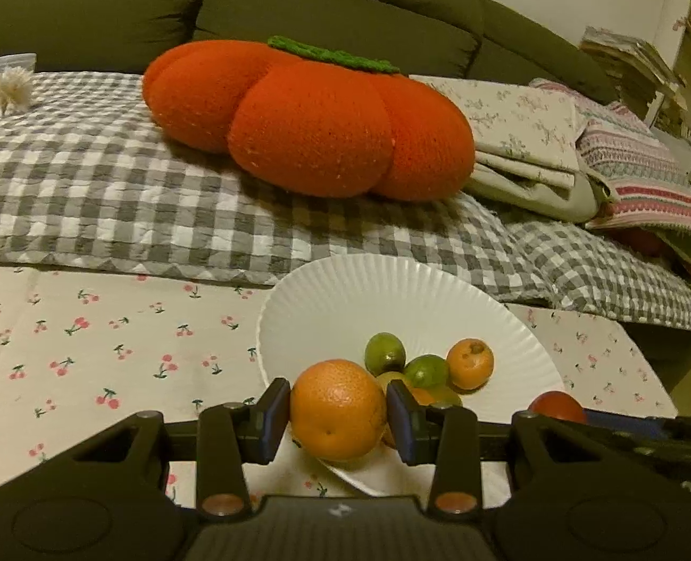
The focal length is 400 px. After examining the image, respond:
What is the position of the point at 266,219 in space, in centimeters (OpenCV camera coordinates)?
(-6.2, -4.8, 30.8)

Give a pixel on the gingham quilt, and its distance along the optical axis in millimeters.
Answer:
(78, 188), 255 millimeters

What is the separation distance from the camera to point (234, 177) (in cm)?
31.7

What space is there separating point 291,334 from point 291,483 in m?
0.087

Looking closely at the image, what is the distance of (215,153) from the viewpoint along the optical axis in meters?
0.305

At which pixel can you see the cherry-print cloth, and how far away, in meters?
(52, 342), 0.202 meters

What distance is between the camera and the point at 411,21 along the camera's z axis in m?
0.690

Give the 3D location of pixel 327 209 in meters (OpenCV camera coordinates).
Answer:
(-0.015, -0.061, 0.339)

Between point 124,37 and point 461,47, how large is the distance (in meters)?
0.690

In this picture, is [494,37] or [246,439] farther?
[494,37]

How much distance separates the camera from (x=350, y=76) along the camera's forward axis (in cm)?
31.8

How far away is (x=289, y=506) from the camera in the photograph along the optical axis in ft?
0.195

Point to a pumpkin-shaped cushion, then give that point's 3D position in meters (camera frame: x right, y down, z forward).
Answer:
(307,121), at (-0.027, -0.116, 0.272)

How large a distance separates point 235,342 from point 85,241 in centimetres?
14.1

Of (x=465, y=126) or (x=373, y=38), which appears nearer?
(x=465, y=126)

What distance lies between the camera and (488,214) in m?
0.472

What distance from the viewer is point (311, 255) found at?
0.308m

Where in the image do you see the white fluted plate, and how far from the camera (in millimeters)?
(398, 289), 309 millimeters

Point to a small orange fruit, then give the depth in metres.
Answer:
(471, 364), 0.251 metres

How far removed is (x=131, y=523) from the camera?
4.9 centimetres

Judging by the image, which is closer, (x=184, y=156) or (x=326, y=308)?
(x=326, y=308)

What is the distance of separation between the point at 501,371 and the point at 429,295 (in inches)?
3.29
